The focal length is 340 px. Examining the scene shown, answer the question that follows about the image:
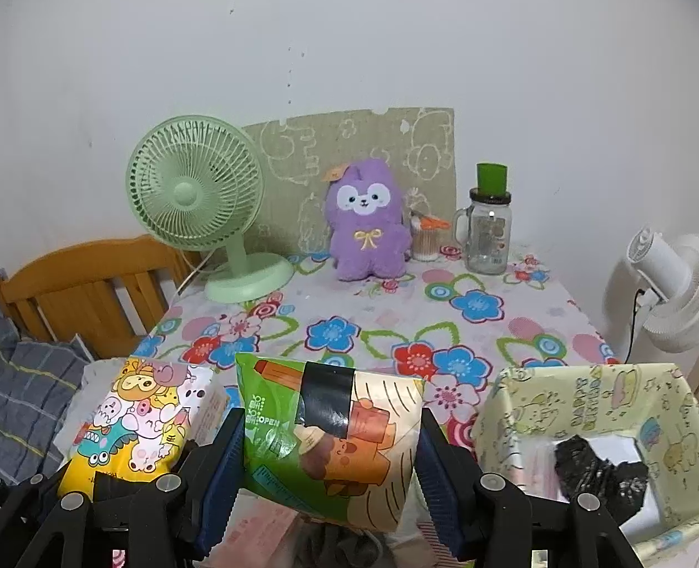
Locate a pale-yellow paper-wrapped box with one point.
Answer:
(688, 421)

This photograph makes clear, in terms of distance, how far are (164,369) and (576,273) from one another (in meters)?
0.86

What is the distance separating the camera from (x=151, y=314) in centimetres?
78.1

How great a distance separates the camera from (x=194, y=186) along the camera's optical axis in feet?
1.41

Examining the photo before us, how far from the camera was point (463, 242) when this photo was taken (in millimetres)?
592

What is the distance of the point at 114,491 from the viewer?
81mm

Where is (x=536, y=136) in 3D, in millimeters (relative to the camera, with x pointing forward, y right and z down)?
(576, 380, -312)

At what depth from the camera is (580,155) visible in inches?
22.76

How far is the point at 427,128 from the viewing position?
1.959 ft

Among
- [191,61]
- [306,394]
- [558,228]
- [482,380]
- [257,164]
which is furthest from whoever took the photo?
[558,228]

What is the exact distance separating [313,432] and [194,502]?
0.05 meters

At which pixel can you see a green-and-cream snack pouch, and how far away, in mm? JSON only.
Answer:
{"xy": [333, 444], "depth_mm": 98}

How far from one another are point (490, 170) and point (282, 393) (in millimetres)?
516

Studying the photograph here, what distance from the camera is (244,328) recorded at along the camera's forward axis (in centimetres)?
49.7

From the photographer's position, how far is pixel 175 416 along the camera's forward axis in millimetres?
108

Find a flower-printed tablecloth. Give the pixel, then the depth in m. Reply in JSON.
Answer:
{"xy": [477, 305], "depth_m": 0.491}

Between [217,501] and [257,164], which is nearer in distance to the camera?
[217,501]

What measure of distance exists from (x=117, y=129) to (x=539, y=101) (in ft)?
2.92

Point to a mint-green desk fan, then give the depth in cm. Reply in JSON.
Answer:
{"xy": [200, 199], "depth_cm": 44.0}

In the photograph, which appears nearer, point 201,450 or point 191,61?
point 201,450

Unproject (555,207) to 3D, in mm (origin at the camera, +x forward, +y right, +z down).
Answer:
(642, 450, -181)
